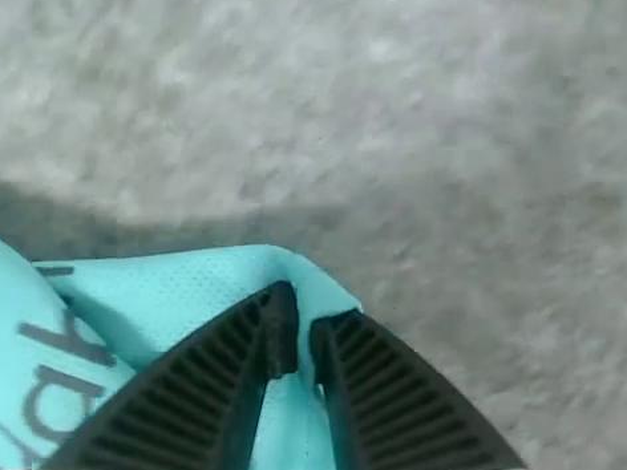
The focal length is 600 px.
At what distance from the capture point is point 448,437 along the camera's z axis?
8.9cm

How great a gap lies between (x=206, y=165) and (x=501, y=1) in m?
0.078

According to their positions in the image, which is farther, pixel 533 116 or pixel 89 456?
pixel 533 116

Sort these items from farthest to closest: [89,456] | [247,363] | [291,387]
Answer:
[291,387], [247,363], [89,456]

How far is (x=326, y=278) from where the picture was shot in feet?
0.413

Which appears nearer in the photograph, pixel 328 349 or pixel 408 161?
pixel 328 349

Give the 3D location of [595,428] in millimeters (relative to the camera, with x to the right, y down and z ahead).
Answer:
(71, 49, 151)

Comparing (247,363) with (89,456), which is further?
(247,363)

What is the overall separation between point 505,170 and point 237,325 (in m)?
0.073

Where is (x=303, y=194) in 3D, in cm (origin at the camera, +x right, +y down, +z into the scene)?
(-0.2, -0.9, 13.9)

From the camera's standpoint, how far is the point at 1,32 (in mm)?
131

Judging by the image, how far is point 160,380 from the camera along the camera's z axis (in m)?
0.099

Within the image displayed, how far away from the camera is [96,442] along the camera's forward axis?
0.280 feet

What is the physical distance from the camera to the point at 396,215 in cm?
14.1

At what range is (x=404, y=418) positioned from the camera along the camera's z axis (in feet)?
0.307

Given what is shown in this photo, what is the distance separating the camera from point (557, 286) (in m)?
0.146

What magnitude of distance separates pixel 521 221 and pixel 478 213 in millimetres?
11

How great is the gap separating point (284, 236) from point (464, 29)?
6.4cm

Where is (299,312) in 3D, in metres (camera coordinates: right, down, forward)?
(-0.003, 0.016, 0.126)

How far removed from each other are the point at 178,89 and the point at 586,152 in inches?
3.82

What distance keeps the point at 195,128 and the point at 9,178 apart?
42 mm

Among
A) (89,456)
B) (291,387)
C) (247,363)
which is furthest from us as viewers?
(291,387)

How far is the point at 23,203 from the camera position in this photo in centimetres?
13.7
